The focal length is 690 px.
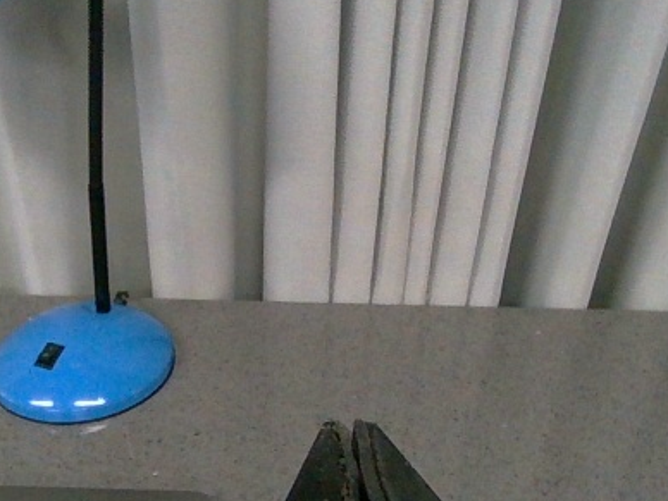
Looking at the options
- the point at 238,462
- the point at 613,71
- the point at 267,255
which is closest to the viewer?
the point at 238,462

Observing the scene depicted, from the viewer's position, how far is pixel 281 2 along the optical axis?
19.42 inches

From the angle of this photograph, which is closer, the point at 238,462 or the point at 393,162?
the point at 238,462

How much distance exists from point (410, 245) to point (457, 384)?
13.2 centimetres

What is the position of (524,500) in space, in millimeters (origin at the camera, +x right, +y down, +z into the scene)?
(118, 156, 428)

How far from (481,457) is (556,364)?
0.14m

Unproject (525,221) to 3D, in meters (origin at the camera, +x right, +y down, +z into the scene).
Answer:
(0.169, -0.025, 0.626)

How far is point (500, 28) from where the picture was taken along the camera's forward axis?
1.638ft

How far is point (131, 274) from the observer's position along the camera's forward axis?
62.3 cm

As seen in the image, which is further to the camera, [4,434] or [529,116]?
[529,116]

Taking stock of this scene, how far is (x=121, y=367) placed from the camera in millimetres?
489

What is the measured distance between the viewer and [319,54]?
500mm

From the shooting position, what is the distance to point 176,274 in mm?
601

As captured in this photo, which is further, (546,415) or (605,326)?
(605,326)

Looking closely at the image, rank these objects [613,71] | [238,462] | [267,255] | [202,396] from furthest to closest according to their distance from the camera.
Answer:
[267,255], [613,71], [202,396], [238,462]

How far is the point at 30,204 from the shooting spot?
0.56m

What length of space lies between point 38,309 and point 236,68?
0.890 ft

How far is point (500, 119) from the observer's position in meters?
0.54

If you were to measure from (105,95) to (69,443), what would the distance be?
27.4 cm

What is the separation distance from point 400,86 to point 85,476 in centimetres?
35.0

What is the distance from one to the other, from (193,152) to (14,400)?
23.1cm

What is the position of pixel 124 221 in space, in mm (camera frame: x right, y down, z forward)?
(-186, -26, 597)

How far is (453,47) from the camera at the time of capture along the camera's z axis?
50.6 centimetres
